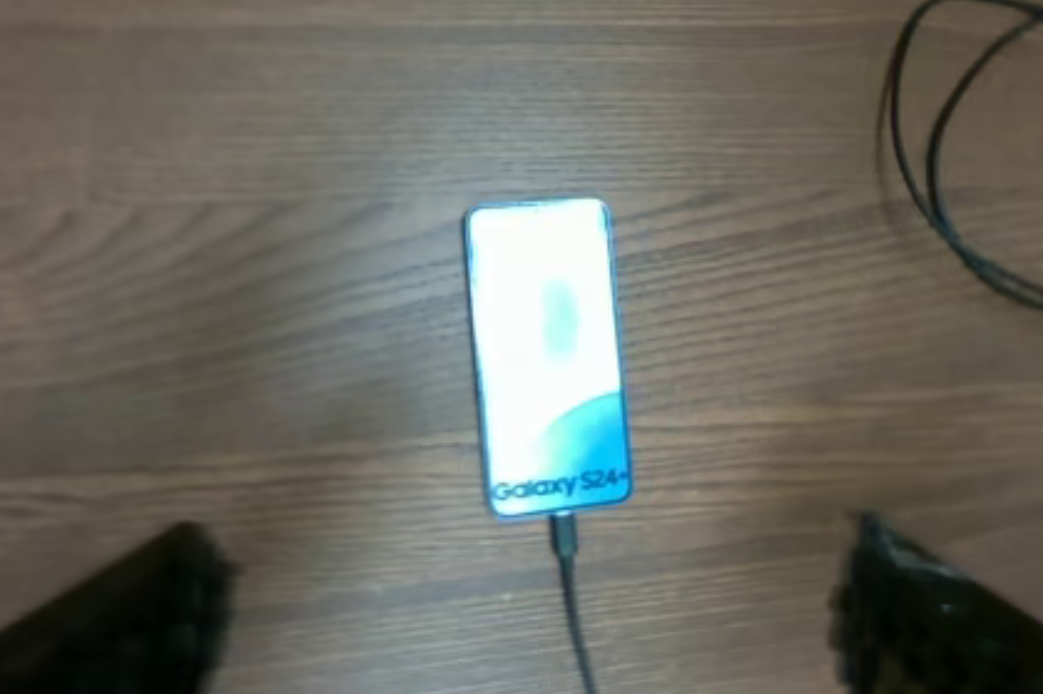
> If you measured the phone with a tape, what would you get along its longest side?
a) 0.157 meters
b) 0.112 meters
a
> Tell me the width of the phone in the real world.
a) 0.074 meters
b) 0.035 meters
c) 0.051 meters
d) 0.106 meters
a
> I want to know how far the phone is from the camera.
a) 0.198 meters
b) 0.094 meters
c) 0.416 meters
c
